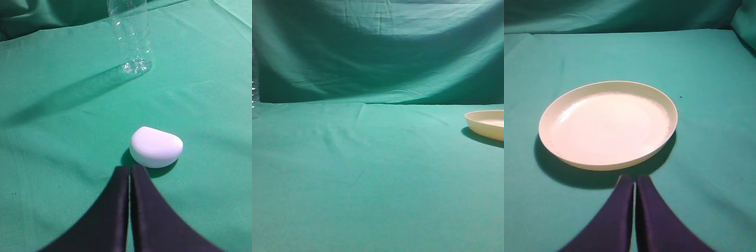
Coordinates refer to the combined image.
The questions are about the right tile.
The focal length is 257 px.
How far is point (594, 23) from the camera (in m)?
0.679
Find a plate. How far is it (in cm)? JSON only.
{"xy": [608, 123], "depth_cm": 36.4}
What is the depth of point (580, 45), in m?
0.611
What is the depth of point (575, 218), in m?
0.248
